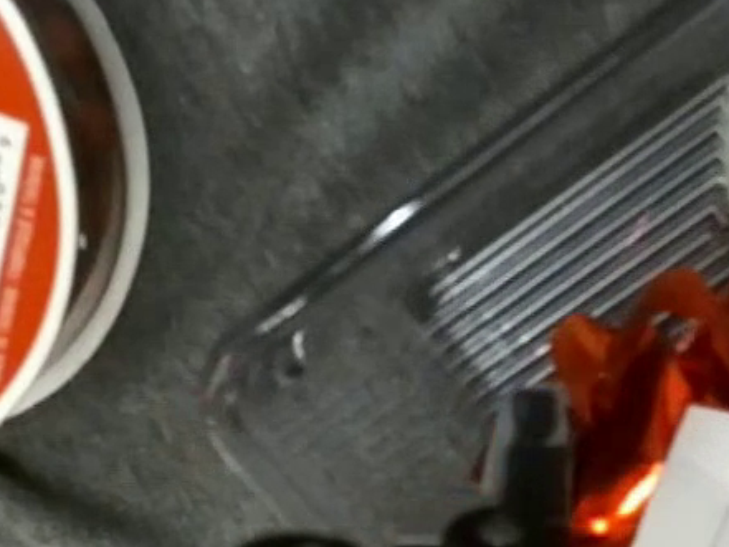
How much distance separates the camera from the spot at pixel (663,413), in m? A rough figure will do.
Roughly 0.16 metres.
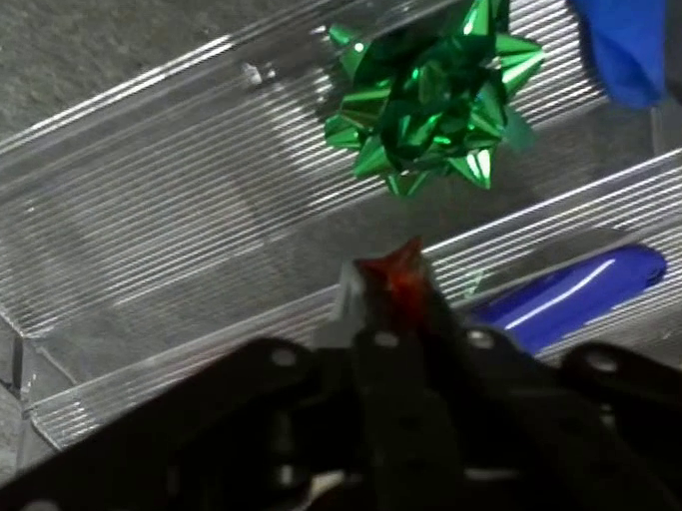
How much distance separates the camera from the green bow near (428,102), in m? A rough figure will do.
Roughly 0.22 metres.
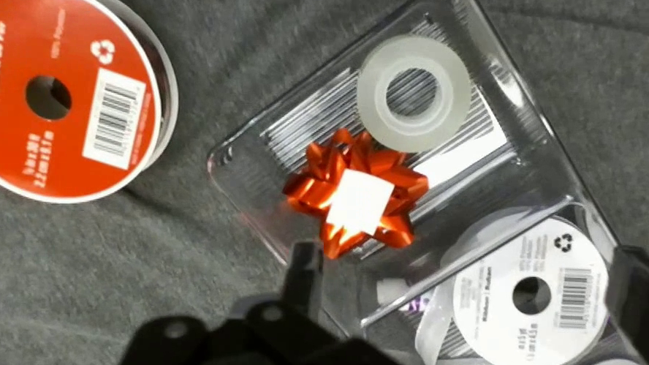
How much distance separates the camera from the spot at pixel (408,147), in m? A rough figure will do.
Roughly 0.25 metres.
